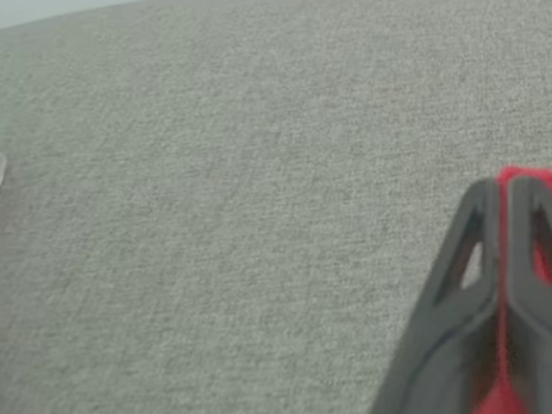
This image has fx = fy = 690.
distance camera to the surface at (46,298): 19.7 centimeters
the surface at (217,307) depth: 17.4 centimeters
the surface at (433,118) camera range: 19.4 centimeters
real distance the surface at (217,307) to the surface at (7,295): 6.2 centimeters
